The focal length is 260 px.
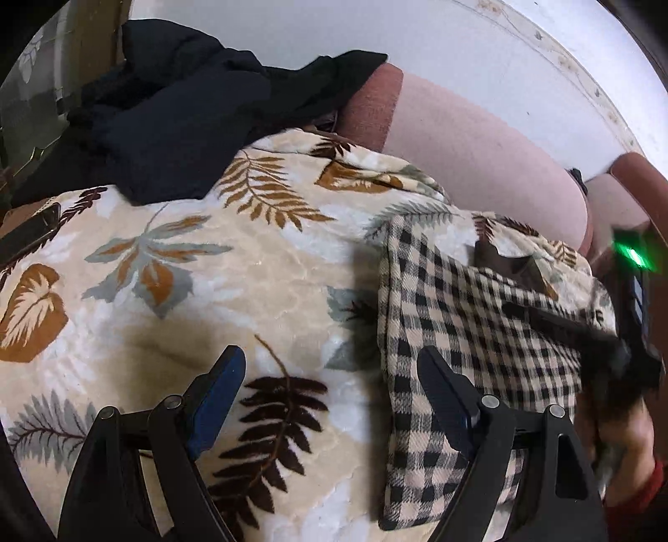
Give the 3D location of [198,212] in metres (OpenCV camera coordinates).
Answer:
(-0.152, -0.076, 0.257)

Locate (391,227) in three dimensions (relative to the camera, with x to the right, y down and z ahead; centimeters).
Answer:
(5.7, -5.0, 24.1)

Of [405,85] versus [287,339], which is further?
[405,85]

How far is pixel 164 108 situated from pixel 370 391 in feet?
1.305

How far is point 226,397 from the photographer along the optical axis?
0.087 metres

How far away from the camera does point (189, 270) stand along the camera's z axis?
0.690 feet

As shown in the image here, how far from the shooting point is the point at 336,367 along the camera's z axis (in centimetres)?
20.6

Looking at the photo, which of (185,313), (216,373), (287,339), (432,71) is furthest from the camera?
(432,71)

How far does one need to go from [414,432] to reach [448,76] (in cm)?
81.1

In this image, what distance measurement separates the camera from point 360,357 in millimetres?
218

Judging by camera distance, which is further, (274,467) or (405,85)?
(405,85)

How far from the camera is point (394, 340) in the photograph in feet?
0.614

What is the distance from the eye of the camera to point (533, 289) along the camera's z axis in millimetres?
331

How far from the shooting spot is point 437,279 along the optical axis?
0.820 ft

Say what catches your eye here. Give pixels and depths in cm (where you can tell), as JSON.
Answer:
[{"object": "checked shirt", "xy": [468, 334], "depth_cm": 22.1}, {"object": "sofa", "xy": [480, 159], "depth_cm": 43.3}, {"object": "white wall", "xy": [459, 54]}, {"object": "cream fleece blanket", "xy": [188, 284], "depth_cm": 20.0}]

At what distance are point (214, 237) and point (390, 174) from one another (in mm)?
329

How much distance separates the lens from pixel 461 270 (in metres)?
0.275

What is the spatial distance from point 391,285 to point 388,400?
98mm
